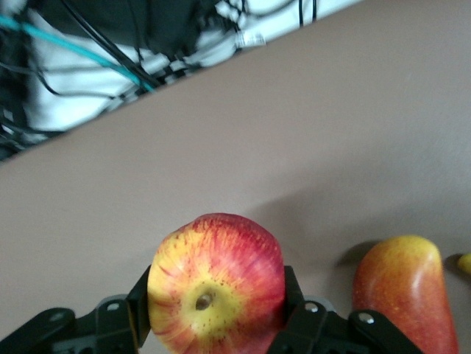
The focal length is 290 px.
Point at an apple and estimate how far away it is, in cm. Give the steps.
Pixel: (216, 280)
Edge pixels: (148, 283), (284, 283)
Span in pixels = 284 − 148 = 136 px
True span ≈ 6.0 cm
Depth = focal length × true span ÷ span in pixels = 290 × 6.0 ÷ 136 = 12.8 cm
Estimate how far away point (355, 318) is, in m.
0.105
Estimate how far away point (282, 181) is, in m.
0.269
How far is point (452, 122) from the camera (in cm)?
24.6
